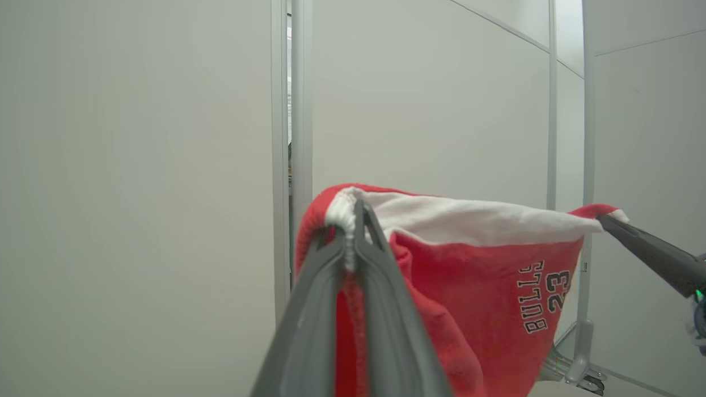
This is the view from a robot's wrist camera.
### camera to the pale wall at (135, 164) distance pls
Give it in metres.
Around 0.376 metres.

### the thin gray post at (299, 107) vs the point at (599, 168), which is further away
The point at (599, 168) sits farther back.

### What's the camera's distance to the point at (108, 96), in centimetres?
Somewhere near 35.4 centimetres.

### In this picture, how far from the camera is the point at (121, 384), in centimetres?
The point at (121, 384) sits about 37.6 centimetres away.

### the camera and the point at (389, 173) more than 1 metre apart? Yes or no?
No

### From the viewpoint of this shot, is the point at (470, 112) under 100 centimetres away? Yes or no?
Yes

